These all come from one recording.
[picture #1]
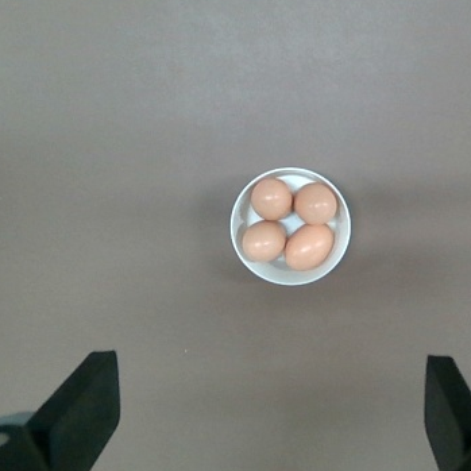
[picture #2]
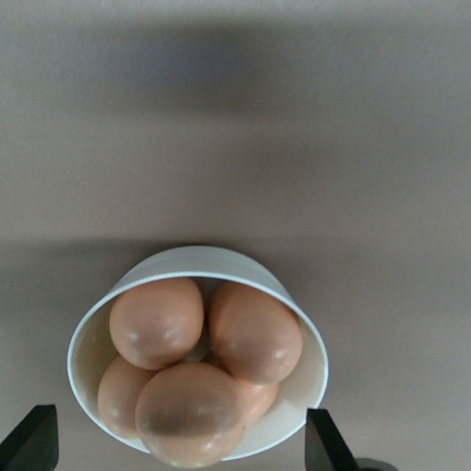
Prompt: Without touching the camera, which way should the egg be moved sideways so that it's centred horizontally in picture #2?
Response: right

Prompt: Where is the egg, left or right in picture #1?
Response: right

